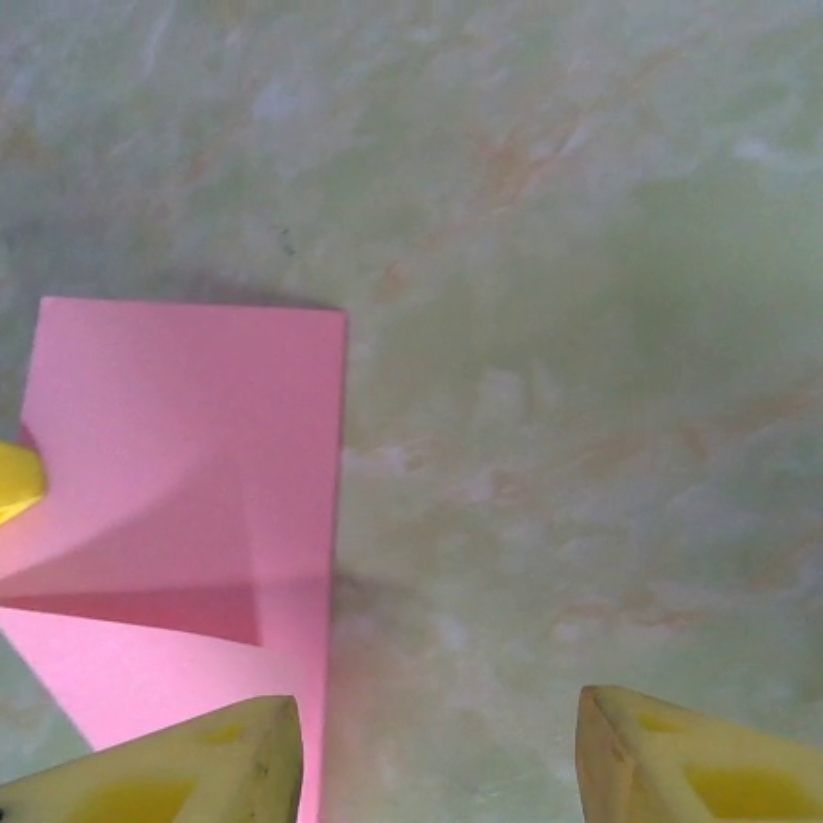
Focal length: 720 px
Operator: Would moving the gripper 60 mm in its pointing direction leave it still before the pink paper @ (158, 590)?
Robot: Yes.
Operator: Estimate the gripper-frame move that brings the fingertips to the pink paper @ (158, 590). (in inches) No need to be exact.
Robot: The gripper should go 3 in to the left, 2 in down and 4 in forward.
